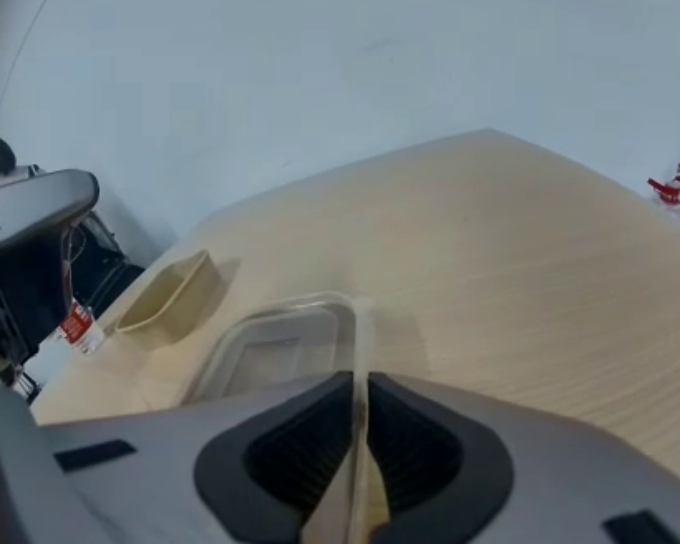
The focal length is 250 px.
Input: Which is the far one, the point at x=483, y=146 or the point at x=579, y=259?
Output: point at x=483, y=146
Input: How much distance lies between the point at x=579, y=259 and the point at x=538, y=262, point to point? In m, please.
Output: 0.045
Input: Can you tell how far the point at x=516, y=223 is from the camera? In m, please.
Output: 0.265
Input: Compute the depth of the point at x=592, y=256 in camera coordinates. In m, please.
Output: 0.184
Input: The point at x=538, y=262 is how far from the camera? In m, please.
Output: 0.211
